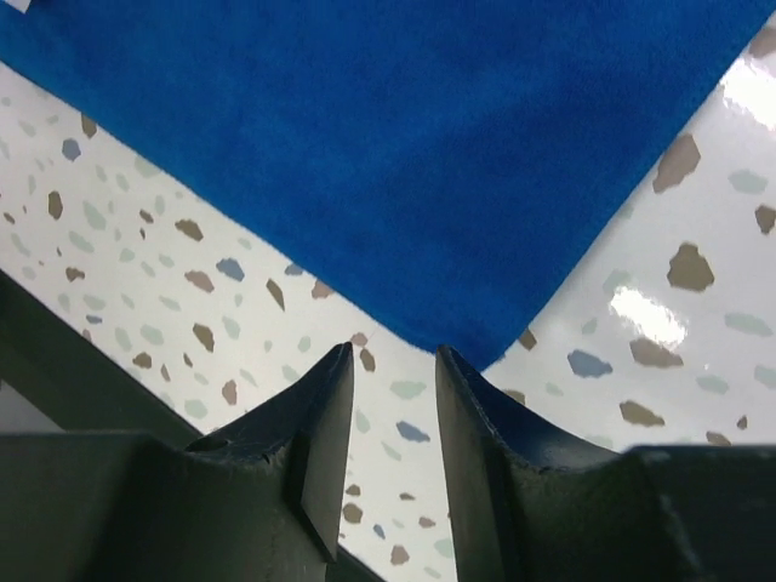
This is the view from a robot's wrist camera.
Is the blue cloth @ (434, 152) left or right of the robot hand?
right

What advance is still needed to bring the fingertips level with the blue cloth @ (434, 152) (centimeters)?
8.6

